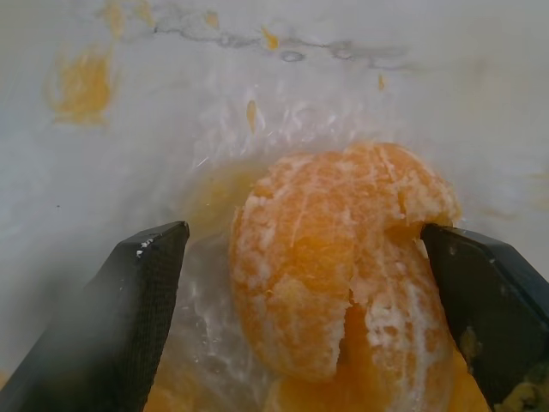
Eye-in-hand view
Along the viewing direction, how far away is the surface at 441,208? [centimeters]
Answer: Estimated at 9 centimeters.
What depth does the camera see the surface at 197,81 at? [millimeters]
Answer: Roughly 115 millimeters.
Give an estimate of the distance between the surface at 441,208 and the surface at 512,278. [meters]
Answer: Straight line: 0.03 meters.
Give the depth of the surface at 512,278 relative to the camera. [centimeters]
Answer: The depth is 7 centimeters.
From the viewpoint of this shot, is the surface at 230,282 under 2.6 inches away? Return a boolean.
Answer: False
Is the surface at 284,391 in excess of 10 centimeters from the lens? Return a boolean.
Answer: False
